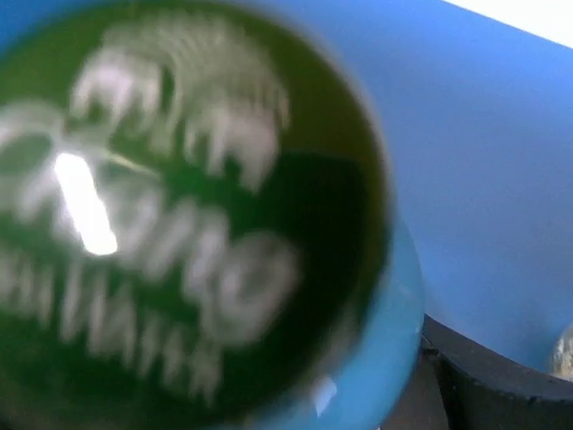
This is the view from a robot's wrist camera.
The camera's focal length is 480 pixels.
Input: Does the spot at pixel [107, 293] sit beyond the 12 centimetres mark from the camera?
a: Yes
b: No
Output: b: No
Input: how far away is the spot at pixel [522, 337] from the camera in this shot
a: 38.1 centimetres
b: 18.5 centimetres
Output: b: 18.5 centimetres
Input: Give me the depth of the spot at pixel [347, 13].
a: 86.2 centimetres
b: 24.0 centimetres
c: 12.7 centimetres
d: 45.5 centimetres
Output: b: 24.0 centimetres
